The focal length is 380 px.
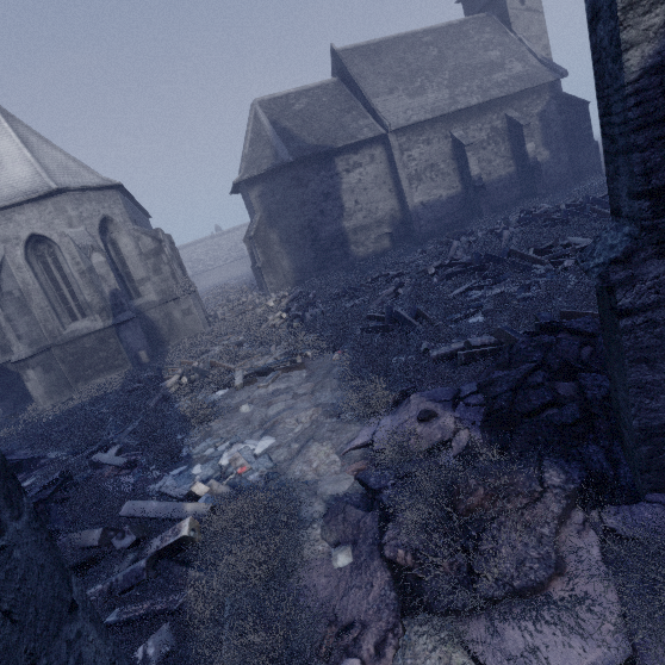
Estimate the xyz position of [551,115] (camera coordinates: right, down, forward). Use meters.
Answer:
(14.52, -14.56, 25.44)

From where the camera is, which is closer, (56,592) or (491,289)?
(56,592)

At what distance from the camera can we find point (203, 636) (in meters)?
3.09

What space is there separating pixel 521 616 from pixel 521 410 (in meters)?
1.97

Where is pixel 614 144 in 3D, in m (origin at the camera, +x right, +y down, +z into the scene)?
(1.82, -1.22, 2.50)

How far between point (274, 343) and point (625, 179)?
10.2m

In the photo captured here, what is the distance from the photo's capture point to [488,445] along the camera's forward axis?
4236 mm

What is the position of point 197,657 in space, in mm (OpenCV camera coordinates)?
(-1075, 2550, 3081)

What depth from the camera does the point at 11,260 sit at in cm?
1333

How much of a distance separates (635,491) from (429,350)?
12.7ft

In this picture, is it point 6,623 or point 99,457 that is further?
point 99,457

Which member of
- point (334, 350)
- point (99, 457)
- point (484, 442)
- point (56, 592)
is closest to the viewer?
point (56, 592)

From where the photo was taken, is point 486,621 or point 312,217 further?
point 312,217

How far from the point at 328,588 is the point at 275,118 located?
24.3 meters

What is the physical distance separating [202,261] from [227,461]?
69293 millimetres

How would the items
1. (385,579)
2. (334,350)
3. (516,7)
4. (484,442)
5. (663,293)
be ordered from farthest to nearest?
(516,7) > (334,350) > (484,442) > (385,579) > (663,293)

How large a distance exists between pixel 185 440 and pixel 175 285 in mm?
11344

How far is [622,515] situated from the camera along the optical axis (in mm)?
2928

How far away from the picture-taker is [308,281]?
23.1 m

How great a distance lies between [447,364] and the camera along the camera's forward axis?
6378 millimetres

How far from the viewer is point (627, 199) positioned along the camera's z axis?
2474mm

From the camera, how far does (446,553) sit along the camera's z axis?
125 inches

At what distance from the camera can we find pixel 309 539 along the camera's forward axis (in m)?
4.06
